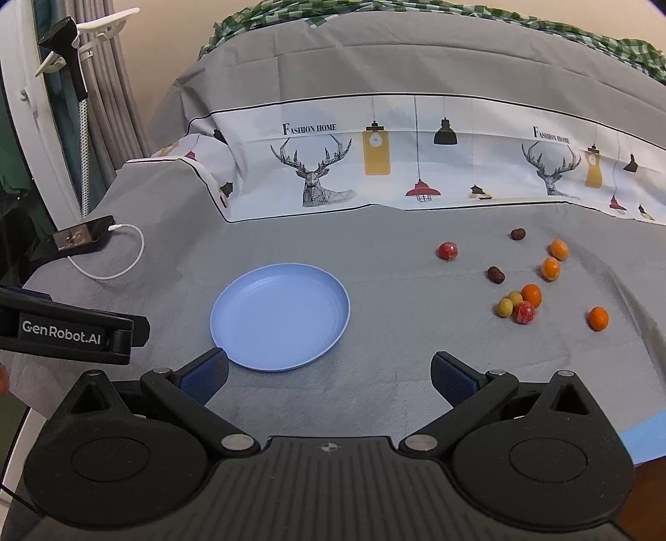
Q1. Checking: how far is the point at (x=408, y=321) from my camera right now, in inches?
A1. 16.6 in.

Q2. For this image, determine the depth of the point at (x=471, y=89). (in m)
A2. 0.570 m.

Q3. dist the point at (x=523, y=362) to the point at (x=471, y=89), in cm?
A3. 59.9 cm.

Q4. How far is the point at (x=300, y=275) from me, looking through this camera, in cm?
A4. 49.4 cm.

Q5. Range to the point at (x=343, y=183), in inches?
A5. 27.8 in.

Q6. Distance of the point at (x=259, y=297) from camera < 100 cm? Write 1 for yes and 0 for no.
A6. 1

